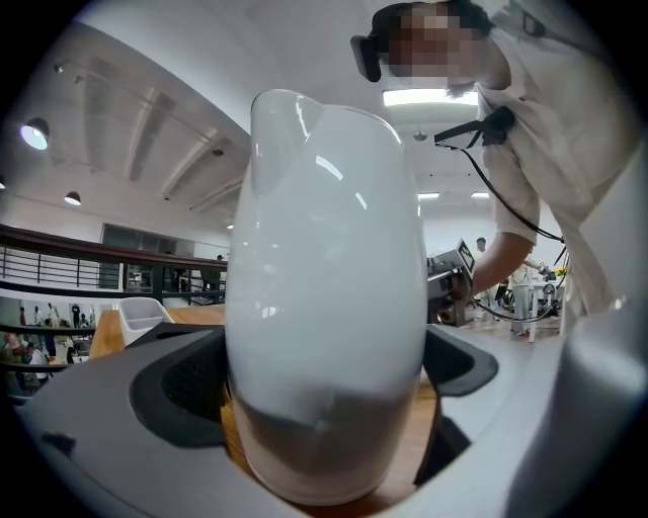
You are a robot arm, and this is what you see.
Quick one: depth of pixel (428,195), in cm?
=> 317.5
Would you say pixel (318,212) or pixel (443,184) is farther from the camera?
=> pixel (443,184)
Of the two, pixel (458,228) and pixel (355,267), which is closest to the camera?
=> pixel (355,267)
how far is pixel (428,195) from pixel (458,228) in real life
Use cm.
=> 197.0
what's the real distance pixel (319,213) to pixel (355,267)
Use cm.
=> 3.0
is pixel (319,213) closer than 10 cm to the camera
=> yes
